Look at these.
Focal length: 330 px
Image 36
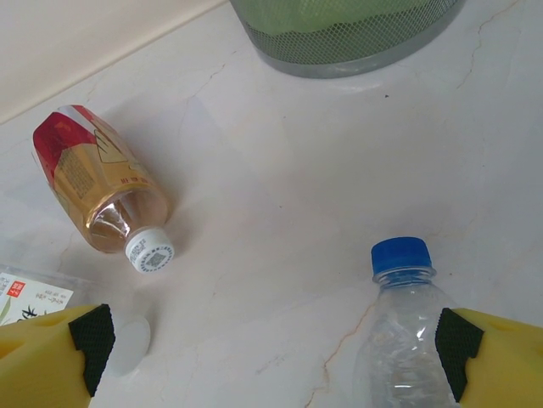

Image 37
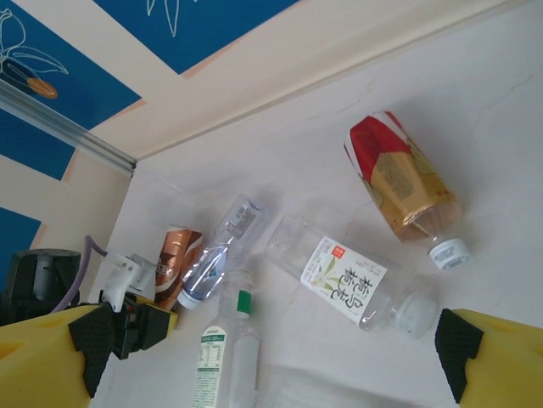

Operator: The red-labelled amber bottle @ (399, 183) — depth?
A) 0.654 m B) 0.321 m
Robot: B) 0.321 m
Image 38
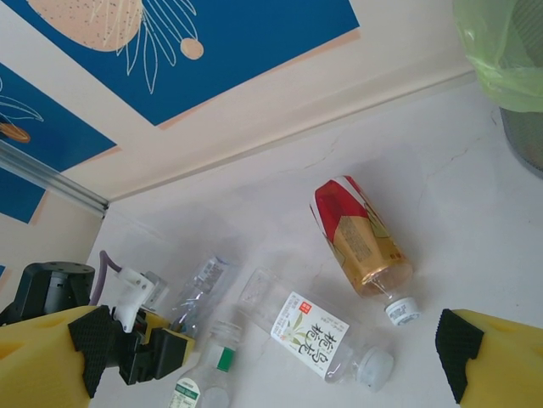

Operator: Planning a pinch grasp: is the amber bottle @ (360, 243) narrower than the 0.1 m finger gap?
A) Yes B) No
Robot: A) Yes
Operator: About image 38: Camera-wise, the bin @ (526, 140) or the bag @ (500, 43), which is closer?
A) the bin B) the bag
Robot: B) the bag
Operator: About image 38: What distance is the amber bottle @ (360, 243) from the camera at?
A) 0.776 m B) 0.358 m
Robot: B) 0.358 m
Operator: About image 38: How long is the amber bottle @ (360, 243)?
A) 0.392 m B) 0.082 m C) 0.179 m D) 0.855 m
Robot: C) 0.179 m
